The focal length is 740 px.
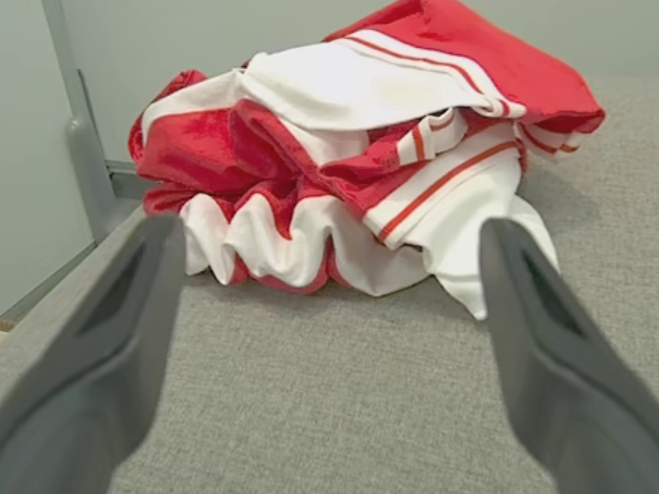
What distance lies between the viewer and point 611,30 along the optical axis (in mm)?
798

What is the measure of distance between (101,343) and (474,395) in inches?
8.78

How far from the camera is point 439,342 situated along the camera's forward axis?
0.30m

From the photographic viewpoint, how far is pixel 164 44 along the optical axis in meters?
0.99

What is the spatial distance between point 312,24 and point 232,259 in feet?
2.11

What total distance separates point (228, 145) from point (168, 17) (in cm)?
69.4

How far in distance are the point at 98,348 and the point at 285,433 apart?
0.693 feet

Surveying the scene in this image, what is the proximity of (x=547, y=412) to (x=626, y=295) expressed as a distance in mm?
252

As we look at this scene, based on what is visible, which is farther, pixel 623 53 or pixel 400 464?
pixel 623 53

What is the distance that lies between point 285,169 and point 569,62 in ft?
1.95

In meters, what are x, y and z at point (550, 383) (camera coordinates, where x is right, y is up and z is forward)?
(0.025, -0.015, 0.083)

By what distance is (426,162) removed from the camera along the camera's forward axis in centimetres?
32.3

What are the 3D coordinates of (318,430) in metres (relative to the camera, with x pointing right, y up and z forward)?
(-0.004, -0.069, 0.280)

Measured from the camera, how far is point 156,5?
0.97m

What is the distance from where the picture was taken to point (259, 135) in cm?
33.5

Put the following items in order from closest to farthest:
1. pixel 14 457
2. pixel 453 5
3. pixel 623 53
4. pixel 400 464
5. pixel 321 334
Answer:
pixel 14 457, pixel 400 464, pixel 321 334, pixel 453 5, pixel 623 53

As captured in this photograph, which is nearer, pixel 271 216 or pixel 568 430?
pixel 568 430

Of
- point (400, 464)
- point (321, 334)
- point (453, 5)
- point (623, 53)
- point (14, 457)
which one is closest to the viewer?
point (14, 457)

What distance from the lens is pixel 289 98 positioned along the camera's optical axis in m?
0.33

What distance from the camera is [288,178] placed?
34.5cm

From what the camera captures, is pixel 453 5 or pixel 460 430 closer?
pixel 460 430

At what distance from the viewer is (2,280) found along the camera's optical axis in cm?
82.1

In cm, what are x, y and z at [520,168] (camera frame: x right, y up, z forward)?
(9.3, 3.8, 35.7)
